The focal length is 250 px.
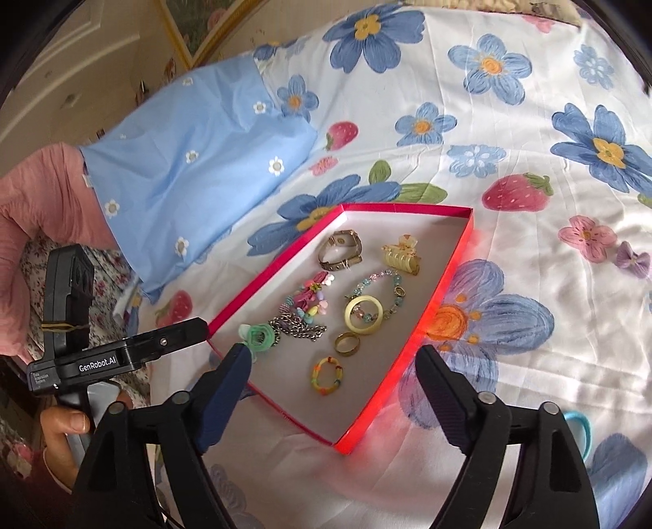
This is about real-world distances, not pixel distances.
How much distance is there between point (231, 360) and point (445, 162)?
1.505ft

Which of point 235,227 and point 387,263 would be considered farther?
point 235,227

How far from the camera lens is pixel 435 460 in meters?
0.108

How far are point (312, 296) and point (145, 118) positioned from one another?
0.798m

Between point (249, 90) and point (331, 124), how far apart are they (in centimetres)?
33.7

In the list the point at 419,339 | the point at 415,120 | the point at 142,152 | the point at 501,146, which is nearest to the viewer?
the point at 419,339

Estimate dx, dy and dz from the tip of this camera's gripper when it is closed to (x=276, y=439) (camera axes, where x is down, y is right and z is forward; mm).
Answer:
(78, -40, 20)

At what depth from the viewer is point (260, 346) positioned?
0.789 ft

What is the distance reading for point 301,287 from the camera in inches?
11.46

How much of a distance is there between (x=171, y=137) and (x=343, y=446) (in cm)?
84.0

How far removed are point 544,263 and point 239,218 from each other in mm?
609

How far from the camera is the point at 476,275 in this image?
21.0 centimetres

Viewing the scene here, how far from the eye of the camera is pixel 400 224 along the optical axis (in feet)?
1.065

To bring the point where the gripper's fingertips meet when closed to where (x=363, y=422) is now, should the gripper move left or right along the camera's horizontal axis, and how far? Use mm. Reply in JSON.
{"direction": "right", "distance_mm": 19}

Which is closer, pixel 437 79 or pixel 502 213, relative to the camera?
pixel 502 213

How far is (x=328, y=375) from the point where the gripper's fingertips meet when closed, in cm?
7.9

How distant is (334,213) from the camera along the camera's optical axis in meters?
0.387

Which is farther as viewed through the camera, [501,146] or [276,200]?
[276,200]

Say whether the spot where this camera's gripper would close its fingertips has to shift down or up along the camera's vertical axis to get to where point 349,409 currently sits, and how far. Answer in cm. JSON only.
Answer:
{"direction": "down", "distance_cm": 5.8}

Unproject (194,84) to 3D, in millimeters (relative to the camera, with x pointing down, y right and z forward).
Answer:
(-673, -469, 570)

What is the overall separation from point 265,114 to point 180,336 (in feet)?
2.627

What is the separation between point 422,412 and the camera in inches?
5.44

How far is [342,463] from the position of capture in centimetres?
12.7

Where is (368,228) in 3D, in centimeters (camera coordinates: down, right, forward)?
(-7.1, 5.3, 34.8)

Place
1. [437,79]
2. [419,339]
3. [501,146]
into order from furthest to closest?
[437,79] > [501,146] > [419,339]

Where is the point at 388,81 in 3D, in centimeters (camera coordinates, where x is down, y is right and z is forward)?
(-45.8, 13.4, 43.7)

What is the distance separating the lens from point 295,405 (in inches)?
7.20
